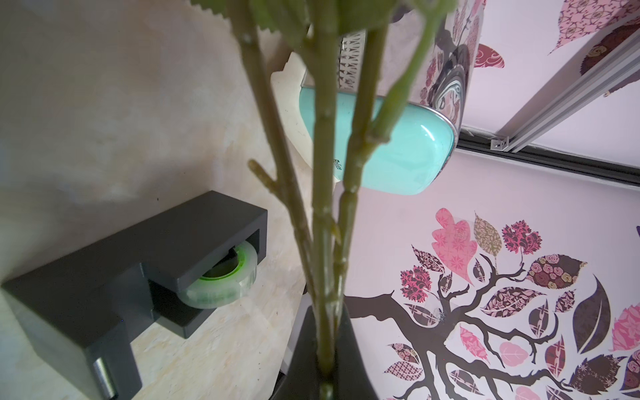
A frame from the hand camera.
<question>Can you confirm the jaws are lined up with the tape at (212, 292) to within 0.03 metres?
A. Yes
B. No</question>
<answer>B.</answer>
